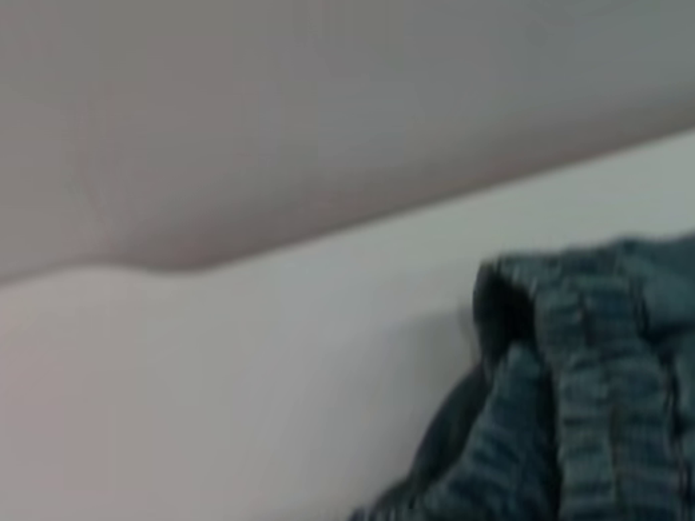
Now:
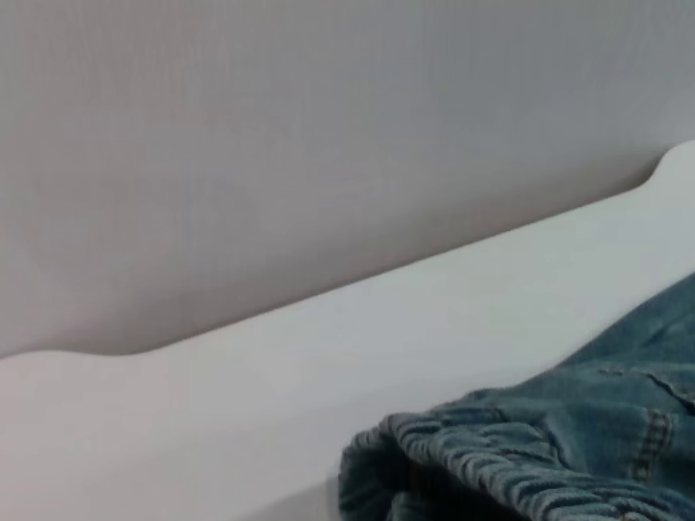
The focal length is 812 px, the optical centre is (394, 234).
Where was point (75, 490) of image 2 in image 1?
[117, 412]
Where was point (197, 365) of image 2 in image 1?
[248, 286]
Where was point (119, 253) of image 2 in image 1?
[166, 160]
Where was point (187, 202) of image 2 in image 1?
[240, 105]
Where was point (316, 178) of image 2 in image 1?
[380, 85]
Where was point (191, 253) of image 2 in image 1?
[243, 165]
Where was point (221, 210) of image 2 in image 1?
[276, 117]
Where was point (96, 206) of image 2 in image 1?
[141, 105]
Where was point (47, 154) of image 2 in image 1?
[86, 39]
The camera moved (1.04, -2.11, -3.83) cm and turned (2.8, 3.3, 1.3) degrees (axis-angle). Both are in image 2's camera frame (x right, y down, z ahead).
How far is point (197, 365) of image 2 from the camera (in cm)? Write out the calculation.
Same point in image 1: (248, 286)
Lens distortion: small
Without the rotation = (248, 286) rotated by (-2.8, -3.3, -1.3) degrees = (200, 331)
Parallax in y = 331 - 365 = -34 px
Pixels from centre = 331 - 234 = 97 px
Depth = (focal length · move down - pixels from centre · move ahead) / parallax = (812 · (-2.11) - 97 · (-3.83)) / (-34) = (-1713.32 - (-371.51)) / (-34) = -1341.81 / (-34) = 39.5 cm
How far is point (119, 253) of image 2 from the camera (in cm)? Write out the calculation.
Same point in image 1: (166, 160)
Lens distortion: small
Without the rotation = (166, 160) rotated by (-2.8, -3.3, -1.3) degrees = (114, 205)
Parallax in y = 205 - 253 = -48 px
Pixels from centre = 205 - 234 = -29 px
Depth = (focal length · move down - pixels from centre · move ahead) / parallax = (812 · (-2.11) - (-29) · (-3.83)) / (-48) = (-1713.32 - 111.07) / (-48) = -1824.39 / (-48) = 38.0 cm
